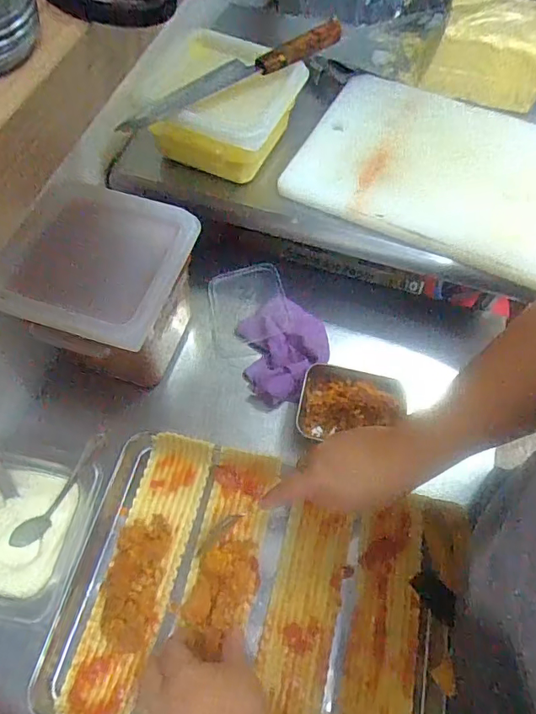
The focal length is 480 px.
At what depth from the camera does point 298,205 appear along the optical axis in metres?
0.639

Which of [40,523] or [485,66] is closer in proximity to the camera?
[40,523]

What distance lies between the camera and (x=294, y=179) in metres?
0.634

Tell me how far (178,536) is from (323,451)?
225 millimetres

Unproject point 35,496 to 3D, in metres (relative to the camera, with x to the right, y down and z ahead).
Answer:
(-0.262, 0.158, 0.538)

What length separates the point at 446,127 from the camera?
2.314 feet

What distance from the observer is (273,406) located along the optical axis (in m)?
0.645

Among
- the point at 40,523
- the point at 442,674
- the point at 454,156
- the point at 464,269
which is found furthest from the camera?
the point at 454,156

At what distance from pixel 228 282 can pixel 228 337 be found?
0.279 feet

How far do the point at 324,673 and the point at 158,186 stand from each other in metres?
0.613

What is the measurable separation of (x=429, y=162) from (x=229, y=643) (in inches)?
25.82

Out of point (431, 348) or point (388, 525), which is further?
point (431, 348)

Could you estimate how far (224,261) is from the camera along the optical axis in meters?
0.694

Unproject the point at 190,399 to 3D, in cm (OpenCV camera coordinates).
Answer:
(-10.5, 5.8, 65.0)

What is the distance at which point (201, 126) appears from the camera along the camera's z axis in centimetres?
56.8

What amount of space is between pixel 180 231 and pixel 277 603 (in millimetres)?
432

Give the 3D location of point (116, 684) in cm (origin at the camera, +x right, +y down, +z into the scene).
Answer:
(-15.5, 33.5, 48.7)

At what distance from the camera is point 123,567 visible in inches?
20.47

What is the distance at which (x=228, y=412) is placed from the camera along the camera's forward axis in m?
0.642

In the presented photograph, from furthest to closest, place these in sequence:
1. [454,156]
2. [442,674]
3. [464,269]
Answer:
[454,156] → [464,269] → [442,674]

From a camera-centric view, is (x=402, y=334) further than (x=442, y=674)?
Yes

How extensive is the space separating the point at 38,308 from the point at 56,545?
0.251 m

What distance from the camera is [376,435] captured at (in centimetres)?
45.0
